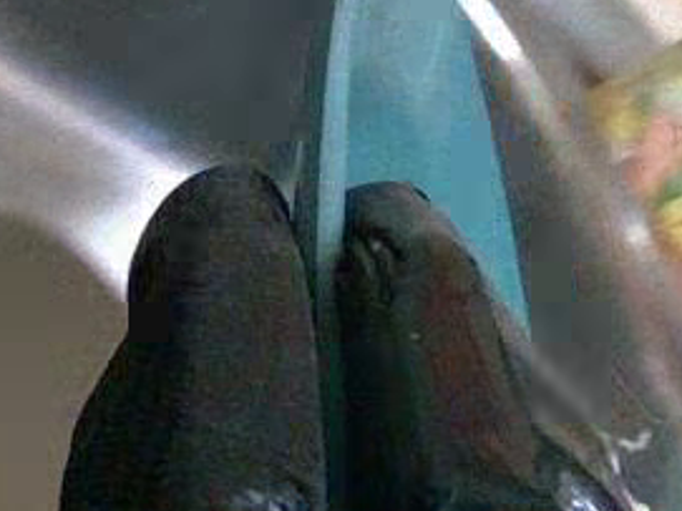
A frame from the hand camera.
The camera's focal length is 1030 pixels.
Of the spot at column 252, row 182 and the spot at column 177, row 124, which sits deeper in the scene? the spot at column 177, row 124
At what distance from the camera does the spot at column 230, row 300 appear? approx. 7.0 centimeters
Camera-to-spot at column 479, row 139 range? approx. 22.2 centimeters
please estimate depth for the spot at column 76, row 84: approx. 36.6 centimeters
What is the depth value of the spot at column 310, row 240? approx. 8.7 centimeters
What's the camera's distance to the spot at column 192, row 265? approx. 7.4 centimeters
